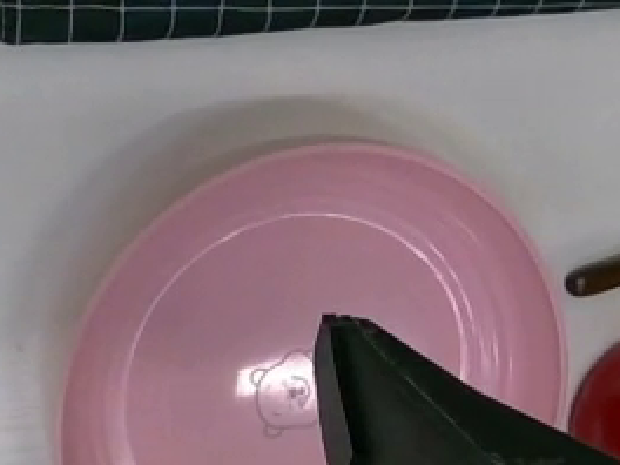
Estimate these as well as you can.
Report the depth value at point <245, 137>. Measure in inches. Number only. 13.3
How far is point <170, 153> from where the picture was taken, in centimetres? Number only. 32.8
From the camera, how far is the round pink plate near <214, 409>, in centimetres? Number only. 35.2
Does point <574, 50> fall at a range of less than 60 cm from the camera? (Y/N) Y
